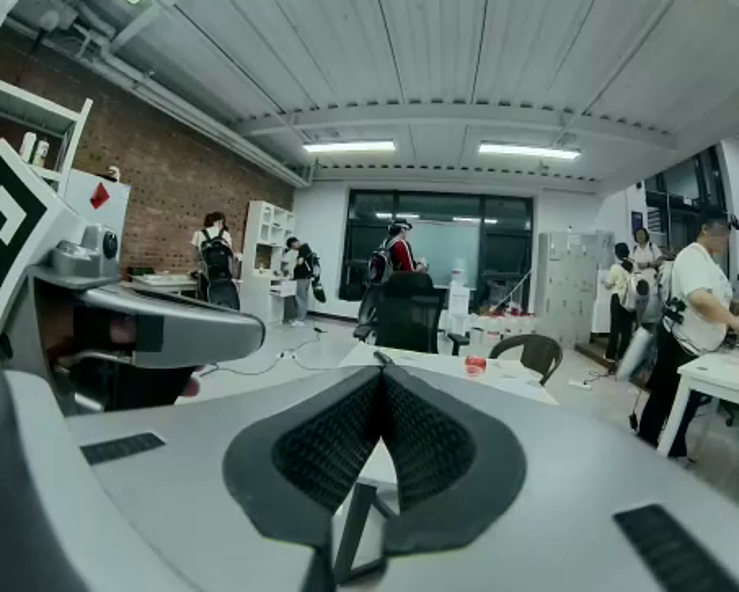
Input: Camera distance of pixel (x=222, y=220)? Use metres. Return JSON.
Output: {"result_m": 2.36}
Input: farther from camera: pixel (x=568, y=116) than pixel (x=183, y=147)? Return JSON.
Output: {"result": false}
Input: Which is the closer of the two, pixel (x=263, y=159) or pixel (x=196, y=247)? Return JSON.
Output: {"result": "pixel (x=196, y=247)"}
Input: What depth would a depth sensor at the camera report for pixel (x=374, y=172)? Use metres. Return JSON.
Output: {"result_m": 4.15}
Input: What's the z-distance of pixel (x=441, y=330) from the camera? Use metres. Return JSON.
Output: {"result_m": 4.05}
